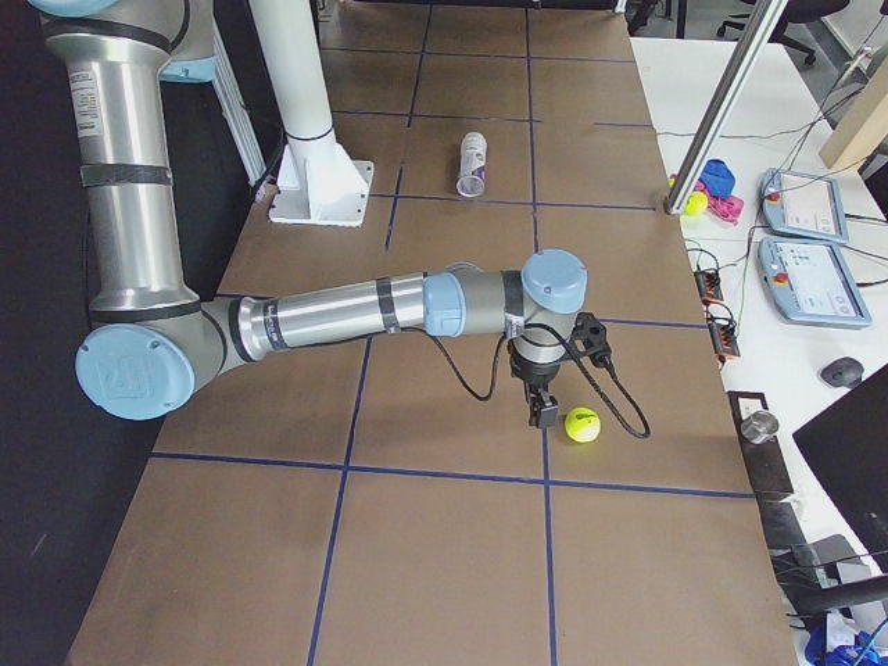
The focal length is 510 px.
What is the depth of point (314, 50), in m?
1.122
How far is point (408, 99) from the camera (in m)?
1.767
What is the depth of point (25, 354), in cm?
80.1
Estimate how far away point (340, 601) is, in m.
0.888
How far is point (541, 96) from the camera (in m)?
1.778
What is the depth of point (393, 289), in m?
0.724
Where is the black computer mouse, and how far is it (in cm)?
(845, 372), 123.7 cm
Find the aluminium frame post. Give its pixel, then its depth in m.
(716, 124), 1.199 m
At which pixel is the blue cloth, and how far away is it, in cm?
(718, 178), 164.8 cm
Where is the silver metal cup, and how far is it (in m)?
(761, 426), 1.083 m
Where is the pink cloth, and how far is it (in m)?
(731, 207), 1.579 m
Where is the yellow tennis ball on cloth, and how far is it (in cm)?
(697, 203), 155.1 cm
